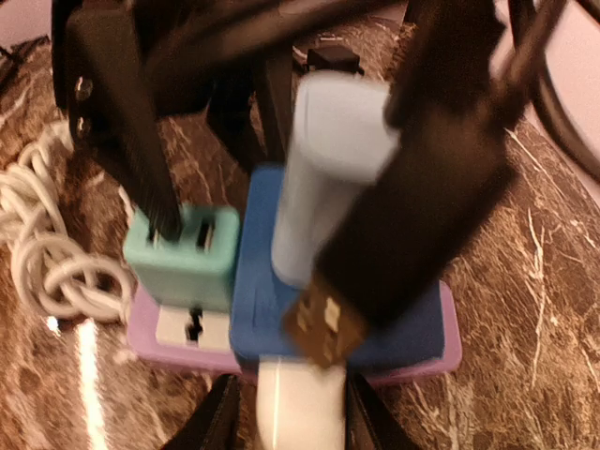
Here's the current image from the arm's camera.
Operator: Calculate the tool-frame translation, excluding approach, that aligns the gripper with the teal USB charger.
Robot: 1.3 inches to the left, 1.2 inches up
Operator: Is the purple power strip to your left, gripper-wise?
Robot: yes
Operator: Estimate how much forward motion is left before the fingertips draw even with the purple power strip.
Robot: 0.8 inches
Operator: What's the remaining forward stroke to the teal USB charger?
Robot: 0.8 inches
